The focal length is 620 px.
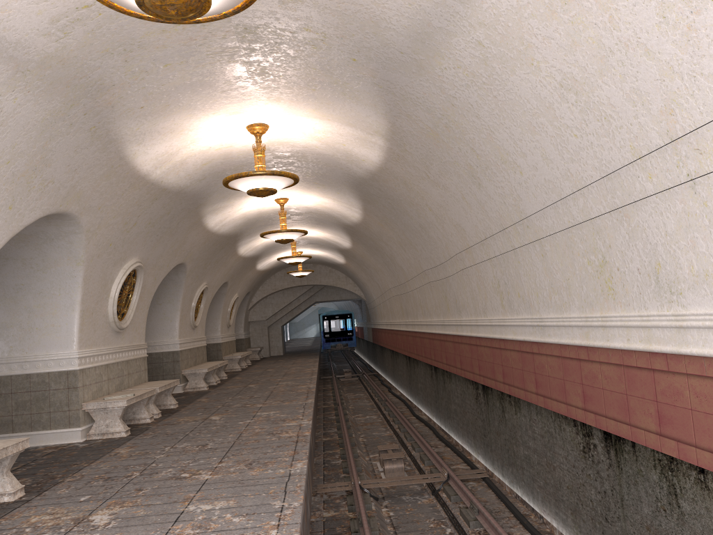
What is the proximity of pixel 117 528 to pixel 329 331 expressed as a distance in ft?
114

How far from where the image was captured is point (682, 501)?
412cm

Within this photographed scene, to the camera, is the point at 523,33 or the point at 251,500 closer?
the point at 523,33

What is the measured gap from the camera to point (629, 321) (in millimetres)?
4421

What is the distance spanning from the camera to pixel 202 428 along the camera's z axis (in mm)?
8739

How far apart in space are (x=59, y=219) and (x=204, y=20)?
465 centimetres

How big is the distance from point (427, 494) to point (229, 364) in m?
13.0

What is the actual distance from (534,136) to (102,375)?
7.41 m

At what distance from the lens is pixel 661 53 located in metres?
3.17

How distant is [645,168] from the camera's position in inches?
149

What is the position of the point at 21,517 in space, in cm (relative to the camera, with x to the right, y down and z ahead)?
(-265, 198, 489)

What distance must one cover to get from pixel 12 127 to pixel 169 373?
32.3 ft

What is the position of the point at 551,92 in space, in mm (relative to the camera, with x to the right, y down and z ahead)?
(1351, -1211, 4288)

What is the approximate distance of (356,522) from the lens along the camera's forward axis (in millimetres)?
6979

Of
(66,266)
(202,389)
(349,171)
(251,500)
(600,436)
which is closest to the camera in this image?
(251,500)

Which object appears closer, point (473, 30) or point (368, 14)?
point (473, 30)

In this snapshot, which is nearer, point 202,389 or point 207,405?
point 207,405

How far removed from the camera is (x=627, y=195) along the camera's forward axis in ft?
13.4

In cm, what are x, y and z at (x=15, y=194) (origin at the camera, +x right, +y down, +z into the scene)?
(-331, -71, 600)

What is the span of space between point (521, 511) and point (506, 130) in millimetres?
4501

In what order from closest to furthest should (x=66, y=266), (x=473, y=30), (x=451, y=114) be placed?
(x=473, y=30) < (x=451, y=114) < (x=66, y=266)

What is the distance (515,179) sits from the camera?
224 inches

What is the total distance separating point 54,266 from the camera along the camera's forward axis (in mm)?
8247
